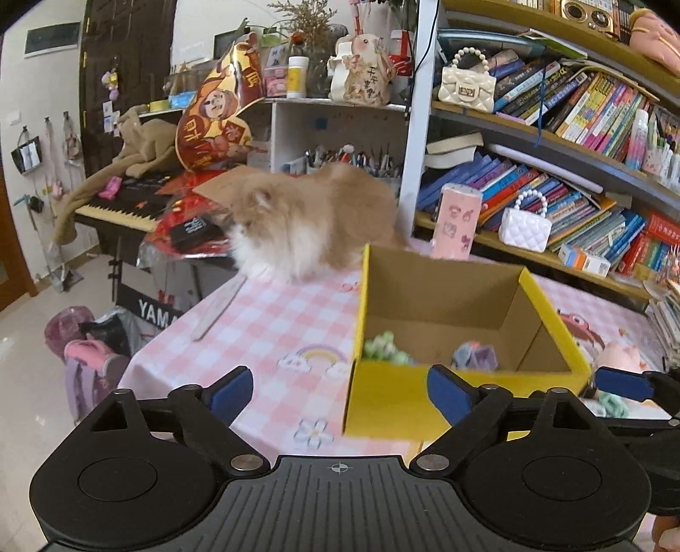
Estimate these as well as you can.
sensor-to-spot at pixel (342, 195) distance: 0.58 m
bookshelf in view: yes
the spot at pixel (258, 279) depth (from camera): 0.53 m
